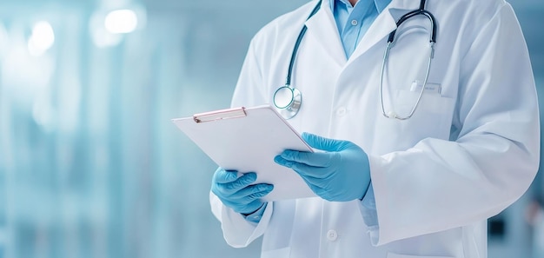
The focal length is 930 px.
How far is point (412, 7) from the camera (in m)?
1.607
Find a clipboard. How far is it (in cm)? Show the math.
Location: (250, 145)
Endpoints: (172, 119), (315, 194)
Size in the image = √((315 - 172)² + (194 - 119)²) = 161 px
Actual size ≈ 24.5 cm
Distance from the camera = focal length × actual size / size in the image = 930 × 24.5 / 161 = 141.5 cm
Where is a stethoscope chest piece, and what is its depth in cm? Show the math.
Location: (288, 101)
Endpoints: (285, 85), (289, 118)
Size in the image = √((289 - 285)² + (118 - 85)²) = 33 px
Actual size ≈ 5.8 cm
Distance from the camera = focal length × actual size / size in the image = 930 × 5.8 / 33 = 163.5 cm
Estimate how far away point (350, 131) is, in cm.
156.3
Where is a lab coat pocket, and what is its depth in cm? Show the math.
Location: (425, 115)
Endpoints: (394, 104), (451, 122)
Size in the image = √((451 - 394)² + (122 - 104)²) = 60 px
Actual size ≈ 9.7 cm
Distance from the camera = focal length × actual size / size in the image = 930 × 9.7 / 60 = 150.3 cm
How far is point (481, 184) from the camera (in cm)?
144.7
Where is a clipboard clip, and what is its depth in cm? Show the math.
Location: (220, 115)
Endpoints: (193, 118), (245, 111)
Size in the image = √((245 - 193)² + (118 - 111)²) = 52 px
Actual size ≈ 7.7 cm
Distance from the camera = focal length × actual size / size in the image = 930 × 7.7 / 52 = 137.7 cm
